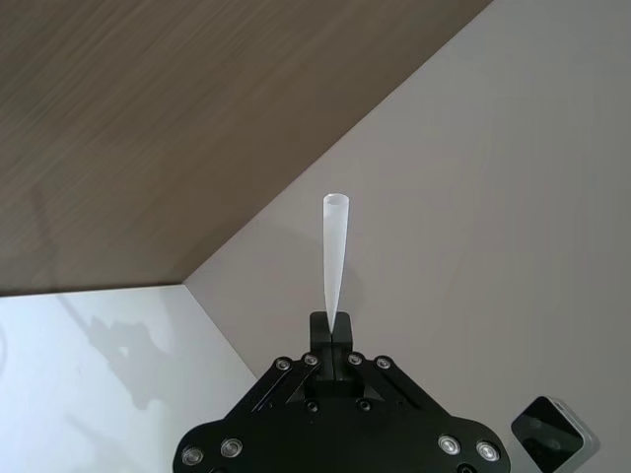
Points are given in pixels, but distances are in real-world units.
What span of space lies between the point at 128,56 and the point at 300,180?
0.451m

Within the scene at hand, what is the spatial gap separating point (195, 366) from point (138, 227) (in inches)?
9.73

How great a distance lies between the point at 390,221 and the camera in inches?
26.02

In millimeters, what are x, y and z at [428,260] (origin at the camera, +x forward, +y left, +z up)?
(637, -187, -36)

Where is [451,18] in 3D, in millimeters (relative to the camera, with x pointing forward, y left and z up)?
(582, -207, 334)

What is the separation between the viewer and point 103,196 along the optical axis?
14.64 inches

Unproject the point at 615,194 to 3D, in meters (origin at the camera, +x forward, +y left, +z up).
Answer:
(0.562, -0.441, 0.064)

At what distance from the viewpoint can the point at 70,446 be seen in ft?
1.095

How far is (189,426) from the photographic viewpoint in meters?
0.482

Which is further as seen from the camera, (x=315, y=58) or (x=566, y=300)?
(x=566, y=300)

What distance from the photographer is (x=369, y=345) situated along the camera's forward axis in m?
0.660

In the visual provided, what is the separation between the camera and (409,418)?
5.00 inches

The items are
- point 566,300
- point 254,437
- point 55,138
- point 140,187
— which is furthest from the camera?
point 566,300

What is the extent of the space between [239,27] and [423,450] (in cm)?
32.4

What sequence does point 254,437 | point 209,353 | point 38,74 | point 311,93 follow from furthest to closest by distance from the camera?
point 209,353
point 311,93
point 38,74
point 254,437

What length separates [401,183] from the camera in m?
0.649

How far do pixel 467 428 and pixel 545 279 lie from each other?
55.1 centimetres

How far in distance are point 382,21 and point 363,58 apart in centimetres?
5.4

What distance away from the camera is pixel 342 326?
0.563ft

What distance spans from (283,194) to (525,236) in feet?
1.334

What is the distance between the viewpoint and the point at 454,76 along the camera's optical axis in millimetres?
624

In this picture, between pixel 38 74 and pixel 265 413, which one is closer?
pixel 265 413

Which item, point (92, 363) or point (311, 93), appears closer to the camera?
point (92, 363)
